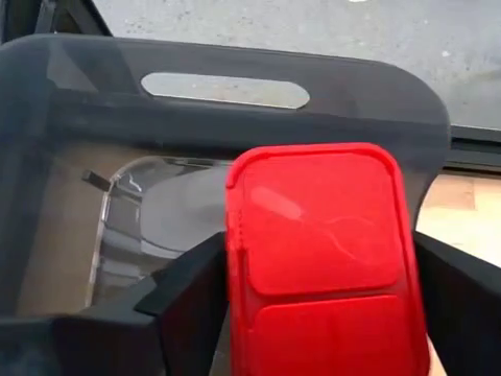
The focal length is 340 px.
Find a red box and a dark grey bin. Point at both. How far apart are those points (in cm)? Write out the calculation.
Red box: at (318, 251), depth ≈ 8.2 cm
Dark grey bin: at (50, 136), depth ≈ 15.4 cm
Gap in the image plane ≈ 12.2 cm
Depth gap = 15.4 - 8.2 = 7.2 cm
Total distance = √(gap in the image plane² + depth gap²) = √(12.2² + 7.2²) = 14.2 cm
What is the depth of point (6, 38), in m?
0.135
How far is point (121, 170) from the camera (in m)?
0.163
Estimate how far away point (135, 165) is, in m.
0.163
